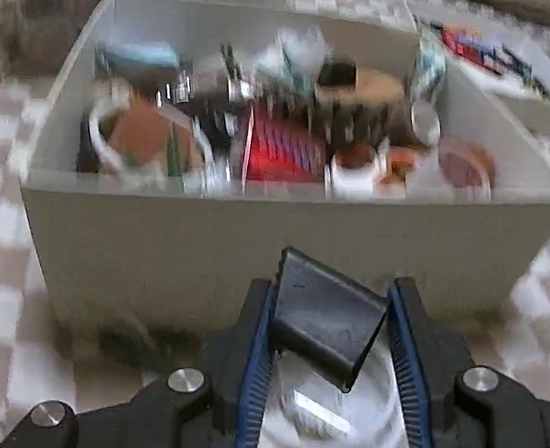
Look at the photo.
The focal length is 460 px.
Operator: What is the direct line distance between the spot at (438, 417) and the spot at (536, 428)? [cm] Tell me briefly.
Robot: The spot at (438, 417) and the spot at (536, 428) sit about 1.7 cm from each other.
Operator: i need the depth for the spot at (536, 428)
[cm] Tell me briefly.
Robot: The spot at (536, 428) appears at a camera distance of 6.3 cm.
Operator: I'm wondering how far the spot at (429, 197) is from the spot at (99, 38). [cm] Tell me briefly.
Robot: The spot at (99, 38) and the spot at (429, 197) sit about 27.0 cm from each other.
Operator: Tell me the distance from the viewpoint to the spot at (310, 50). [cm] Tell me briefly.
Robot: The depth of the spot at (310, 50) is 38.2 cm.
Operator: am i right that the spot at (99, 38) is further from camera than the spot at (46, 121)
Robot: yes
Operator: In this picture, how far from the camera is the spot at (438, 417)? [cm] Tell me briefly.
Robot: Looking through the camera, the spot at (438, 417) is about 7.1 cm away.
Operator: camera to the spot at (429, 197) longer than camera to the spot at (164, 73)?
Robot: no
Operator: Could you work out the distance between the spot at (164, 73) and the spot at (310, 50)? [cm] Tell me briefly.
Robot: The distance from the spot at (164, 73) to the spot at (310, 50) is 13.2 cm.
